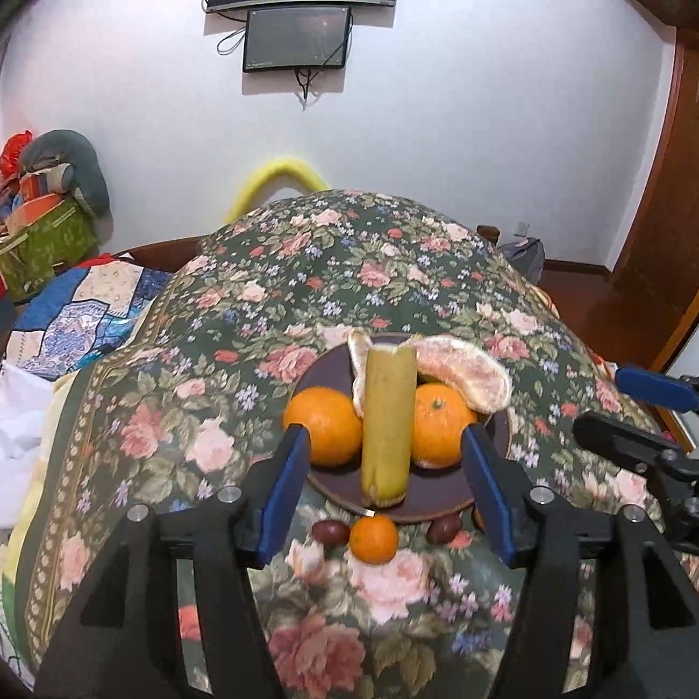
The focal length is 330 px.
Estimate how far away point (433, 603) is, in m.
0.166
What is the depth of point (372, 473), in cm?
20.7
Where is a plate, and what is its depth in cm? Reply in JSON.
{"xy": [430, 508], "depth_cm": 22.2}
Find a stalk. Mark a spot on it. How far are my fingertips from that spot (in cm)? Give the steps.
Where the fingertips would meet: pixel (386, 433), depth ≈ 13.1 cm
Stalk: pixel (387, 420), depth ≈ 20.9 cm
Ahead = object depth − fingertip depth = 20.9 − 13.1 = 7.8 cm
Right of the fingertips ≈ 0.0 cm
Down from the fingertips ≈ 1.2 cm
Total distance = √(ahead² + right² + down²) = √(7.8² + 0.0² + 1.2²) = 7.9 cm
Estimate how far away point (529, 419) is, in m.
0.306
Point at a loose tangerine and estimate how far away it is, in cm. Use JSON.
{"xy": [375, 539], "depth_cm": 18.4}
